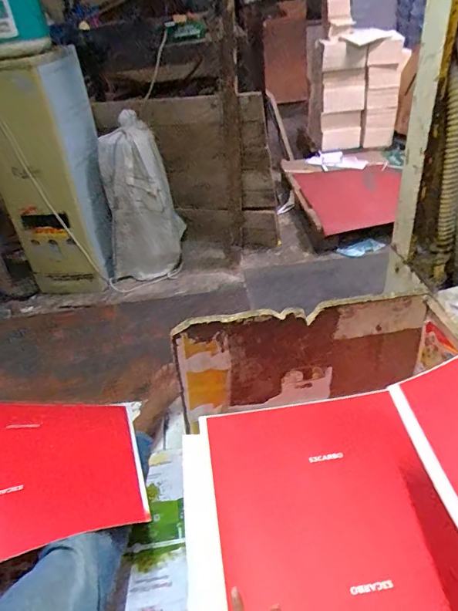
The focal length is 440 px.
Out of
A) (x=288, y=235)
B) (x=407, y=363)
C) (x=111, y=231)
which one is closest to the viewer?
(x=407, y=363)

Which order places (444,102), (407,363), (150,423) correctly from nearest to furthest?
(444,102), (407,363), (150,423)

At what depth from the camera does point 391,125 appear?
2358 millimetres

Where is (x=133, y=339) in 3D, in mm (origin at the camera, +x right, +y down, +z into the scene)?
(-319, 114, 1456)

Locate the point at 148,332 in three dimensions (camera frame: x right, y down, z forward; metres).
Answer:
(-0.269, 0.089, 1.459)

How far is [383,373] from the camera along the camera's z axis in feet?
3.028

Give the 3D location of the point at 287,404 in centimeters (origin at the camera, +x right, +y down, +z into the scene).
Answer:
(12.7, 21.7, 95.7)

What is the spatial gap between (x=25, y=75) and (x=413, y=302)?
4.175 feet

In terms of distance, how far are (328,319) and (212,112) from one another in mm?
1016

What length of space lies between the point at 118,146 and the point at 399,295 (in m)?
1.136

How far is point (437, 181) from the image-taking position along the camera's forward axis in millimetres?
852

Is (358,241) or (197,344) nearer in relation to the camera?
(197,344)

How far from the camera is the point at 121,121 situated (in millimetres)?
1491

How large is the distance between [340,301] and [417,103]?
1.264ft

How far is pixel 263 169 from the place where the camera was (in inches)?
67.66

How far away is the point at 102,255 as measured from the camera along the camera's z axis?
1801 mm

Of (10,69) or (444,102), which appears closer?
(444,102)

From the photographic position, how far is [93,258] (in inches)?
69.32

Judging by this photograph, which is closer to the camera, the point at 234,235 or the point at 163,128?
the point at 163,128

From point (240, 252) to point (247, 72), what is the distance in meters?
0.773

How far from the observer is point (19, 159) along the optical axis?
57.70 inches

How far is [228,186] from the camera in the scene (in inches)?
71.39

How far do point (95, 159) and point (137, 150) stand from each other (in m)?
0.186
